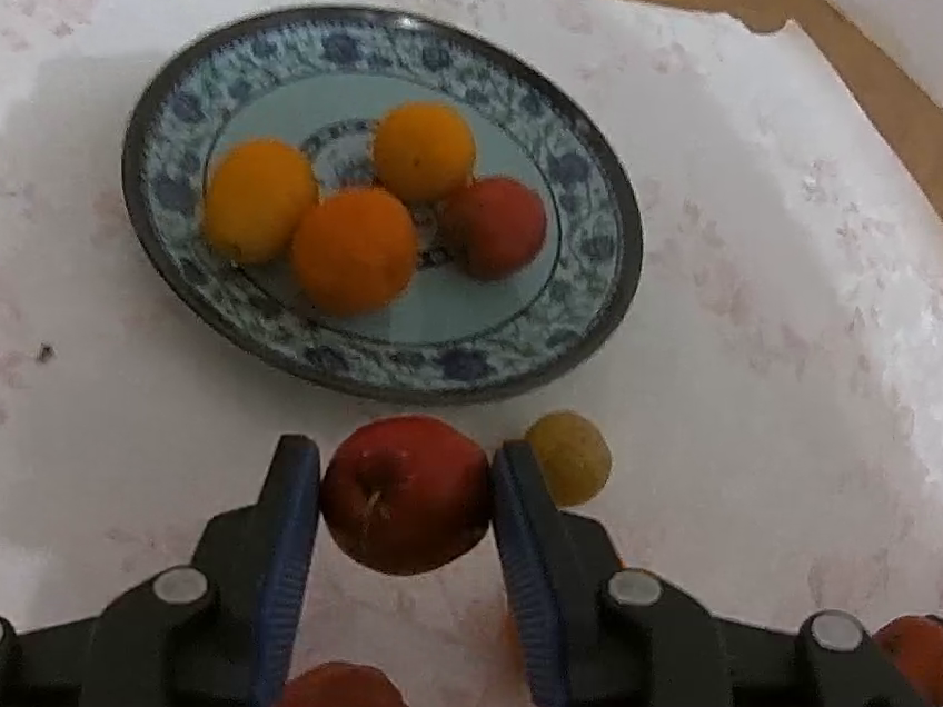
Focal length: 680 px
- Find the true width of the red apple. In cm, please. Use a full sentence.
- Width-wise, the red apple comes in at 3.3 cm.
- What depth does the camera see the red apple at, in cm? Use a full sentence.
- From where the picture was taken, the red apple is about 19.8 cm away.
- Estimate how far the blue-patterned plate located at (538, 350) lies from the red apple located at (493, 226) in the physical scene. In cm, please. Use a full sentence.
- The blue-patterned plate lies at a distance from the red apple of about 3.9 cm.
